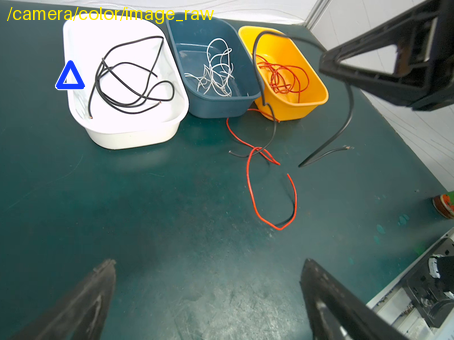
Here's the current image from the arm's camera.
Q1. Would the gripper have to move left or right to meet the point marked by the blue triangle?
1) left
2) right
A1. 1

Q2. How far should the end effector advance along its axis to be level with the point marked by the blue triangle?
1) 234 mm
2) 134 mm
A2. 1

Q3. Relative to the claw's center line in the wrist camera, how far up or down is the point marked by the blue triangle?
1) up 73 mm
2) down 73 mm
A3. 1

